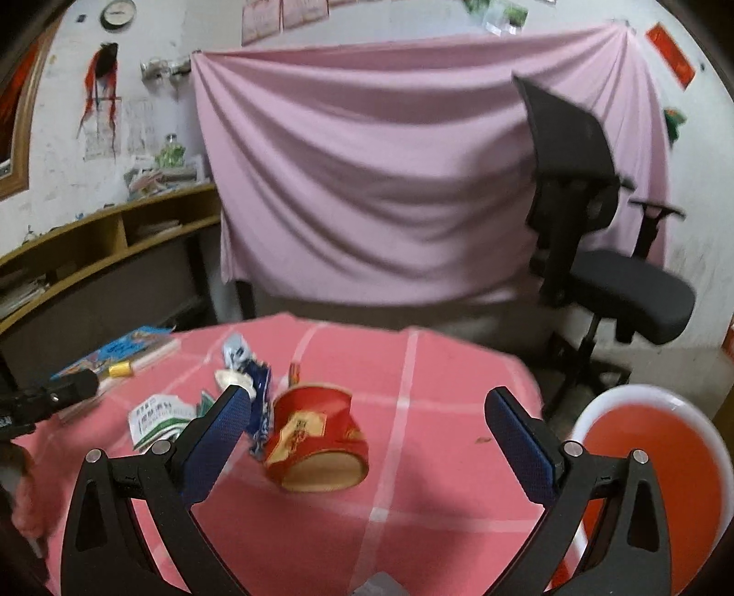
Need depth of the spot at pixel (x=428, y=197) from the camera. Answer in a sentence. Measured from the camera, the spot at pixel (x=428, y=197) is 32.6 inches away.
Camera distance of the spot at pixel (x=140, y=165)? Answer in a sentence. The spot at pixel (x=140, y=165) lies at roughly 29.7 inches from the camera.
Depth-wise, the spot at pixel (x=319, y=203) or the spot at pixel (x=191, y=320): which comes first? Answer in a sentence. Of the spot at pixel (x=319, y=203) and the spot at pixel (x=191, y=320), the camera is closer to the spot at pixel (x=319, y=203).
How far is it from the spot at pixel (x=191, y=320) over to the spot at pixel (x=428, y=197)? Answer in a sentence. The real-world distance between the spot at pixel (x=191, y=320) and the spot at pixel (x=428, y=197) is approximately 47.0 inches.
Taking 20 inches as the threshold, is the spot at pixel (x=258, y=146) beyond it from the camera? Yes.
